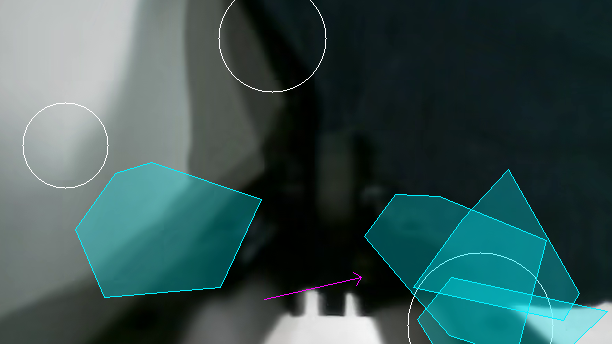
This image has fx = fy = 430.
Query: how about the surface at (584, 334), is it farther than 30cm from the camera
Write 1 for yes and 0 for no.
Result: 0
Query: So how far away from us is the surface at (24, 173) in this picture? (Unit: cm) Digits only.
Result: 9.5
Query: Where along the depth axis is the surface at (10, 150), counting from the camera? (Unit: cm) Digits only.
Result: 9.5
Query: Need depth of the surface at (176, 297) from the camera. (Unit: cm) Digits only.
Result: 6.8
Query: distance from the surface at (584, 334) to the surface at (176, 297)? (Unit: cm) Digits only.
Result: 17.3
